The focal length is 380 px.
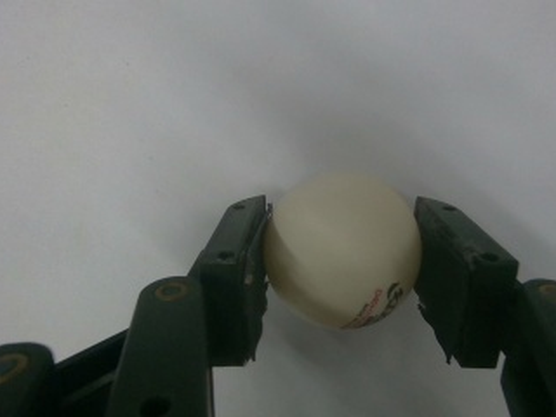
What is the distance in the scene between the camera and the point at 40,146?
0.13 meters

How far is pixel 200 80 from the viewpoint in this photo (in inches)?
5.01

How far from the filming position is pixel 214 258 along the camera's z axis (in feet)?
0.24

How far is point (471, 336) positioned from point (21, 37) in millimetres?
158

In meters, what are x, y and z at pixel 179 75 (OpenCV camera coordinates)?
(-0.032, -0.044, 0.127)

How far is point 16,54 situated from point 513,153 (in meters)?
0.17

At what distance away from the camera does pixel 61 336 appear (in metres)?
0.12

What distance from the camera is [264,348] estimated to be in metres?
0.12

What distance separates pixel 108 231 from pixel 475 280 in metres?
0.11

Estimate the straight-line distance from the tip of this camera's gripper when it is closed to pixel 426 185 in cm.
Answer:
3.9

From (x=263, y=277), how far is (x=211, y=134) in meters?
0.06

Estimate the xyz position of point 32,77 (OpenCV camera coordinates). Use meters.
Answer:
(-0.080, -0.043, 0.128)

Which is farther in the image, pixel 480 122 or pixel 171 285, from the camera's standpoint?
pixel 480 122

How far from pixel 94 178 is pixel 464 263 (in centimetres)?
11.1

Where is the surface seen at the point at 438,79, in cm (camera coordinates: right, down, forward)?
(5.5, -4.4, 12.6)

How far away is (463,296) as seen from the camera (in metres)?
0.07

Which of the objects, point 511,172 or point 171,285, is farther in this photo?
point 511,172

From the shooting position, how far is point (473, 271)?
6.7cm

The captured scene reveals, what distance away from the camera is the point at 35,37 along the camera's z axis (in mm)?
129

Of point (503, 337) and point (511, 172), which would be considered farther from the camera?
point (511, 172)

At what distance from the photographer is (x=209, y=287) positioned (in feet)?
0.24

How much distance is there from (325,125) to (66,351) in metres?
0.11

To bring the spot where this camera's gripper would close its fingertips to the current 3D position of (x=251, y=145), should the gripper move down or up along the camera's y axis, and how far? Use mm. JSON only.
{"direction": "up", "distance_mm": 29}

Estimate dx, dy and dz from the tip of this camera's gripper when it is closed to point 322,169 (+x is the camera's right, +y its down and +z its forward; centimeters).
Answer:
(-0.1, -2.1, 1.2)

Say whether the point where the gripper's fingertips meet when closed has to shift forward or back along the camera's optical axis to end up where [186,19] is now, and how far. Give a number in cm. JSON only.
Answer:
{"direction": "forward", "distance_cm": 1.8}
